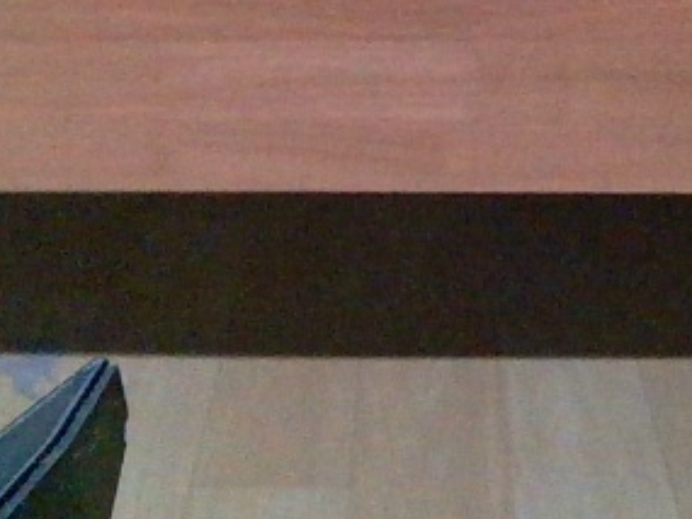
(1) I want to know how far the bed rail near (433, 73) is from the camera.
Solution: Approximately 0.619 m.
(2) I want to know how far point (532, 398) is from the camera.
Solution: Approximately 0.850 m.
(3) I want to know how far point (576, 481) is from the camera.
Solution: Approximately 0.776 m.
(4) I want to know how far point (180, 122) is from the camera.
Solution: Approximately 0.652 m.
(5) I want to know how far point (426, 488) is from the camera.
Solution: Approximately 0.780 m.
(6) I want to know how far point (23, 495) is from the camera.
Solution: Approximately 0.083 m.
